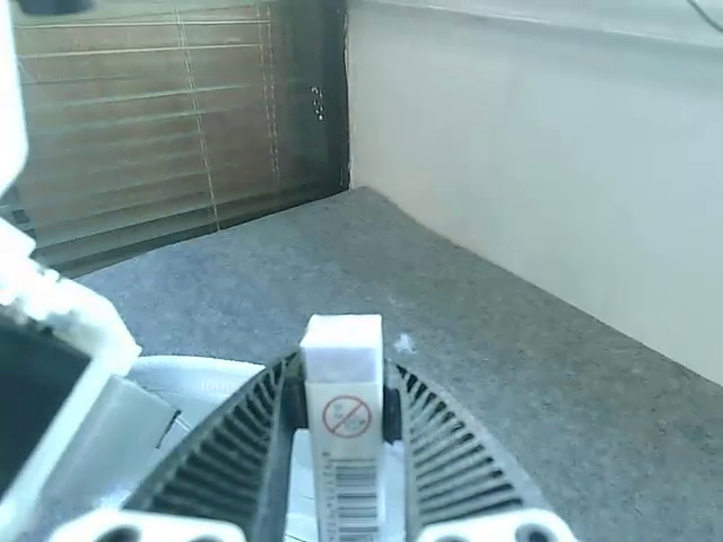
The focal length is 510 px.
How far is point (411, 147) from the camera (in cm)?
58.6
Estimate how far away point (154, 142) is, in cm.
56.5
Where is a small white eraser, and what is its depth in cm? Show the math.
Position in the image: (342, 347)
Opposite edges: (301, 348), (382, 348)
Size in pixels = 382 − 301 = 81 px
Physical size ≈ 1.8 cm
Distance from the camera = focal length × physical size / size in pixels = 510 × 1.8 / 81 = 11.3 cm
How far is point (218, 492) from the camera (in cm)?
8.4
